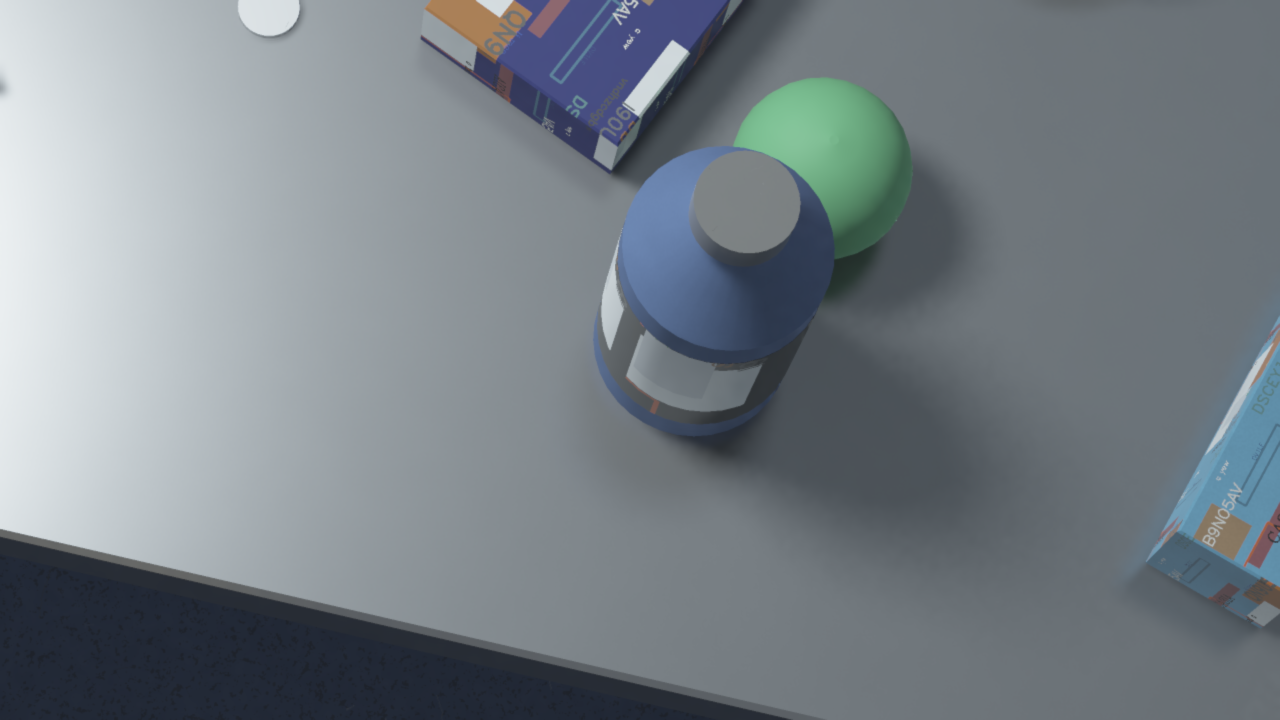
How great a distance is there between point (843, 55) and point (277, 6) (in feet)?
0.596

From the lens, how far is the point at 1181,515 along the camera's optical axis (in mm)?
1191

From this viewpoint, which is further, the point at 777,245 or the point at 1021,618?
the point at 1021,618

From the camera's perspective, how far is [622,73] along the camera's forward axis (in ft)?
3.987

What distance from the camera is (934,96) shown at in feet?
4.115

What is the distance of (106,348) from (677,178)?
0.201m

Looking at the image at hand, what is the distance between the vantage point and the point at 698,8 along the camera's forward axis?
122.3 cm

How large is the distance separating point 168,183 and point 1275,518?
1.173ft

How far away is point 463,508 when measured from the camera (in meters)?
1.203

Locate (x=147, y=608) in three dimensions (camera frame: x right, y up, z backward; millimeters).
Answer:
(-268, -135, -2126)

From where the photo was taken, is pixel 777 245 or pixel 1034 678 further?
pixel 1034 678

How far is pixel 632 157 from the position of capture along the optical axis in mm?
1239

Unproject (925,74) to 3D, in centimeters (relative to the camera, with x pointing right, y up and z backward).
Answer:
(9.2, 9.2, -125.6)

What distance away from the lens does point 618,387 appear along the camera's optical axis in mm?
1205

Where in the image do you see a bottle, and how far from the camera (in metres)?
(711, 289), 1.107 metres

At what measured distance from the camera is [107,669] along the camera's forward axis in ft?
6.939
